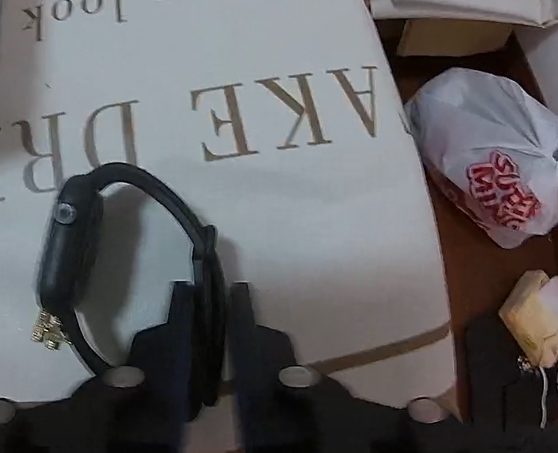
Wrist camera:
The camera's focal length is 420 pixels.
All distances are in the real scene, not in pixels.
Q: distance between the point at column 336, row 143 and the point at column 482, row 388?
They're about 610 millimeters apart.
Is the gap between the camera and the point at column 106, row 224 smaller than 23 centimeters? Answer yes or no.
Yes.
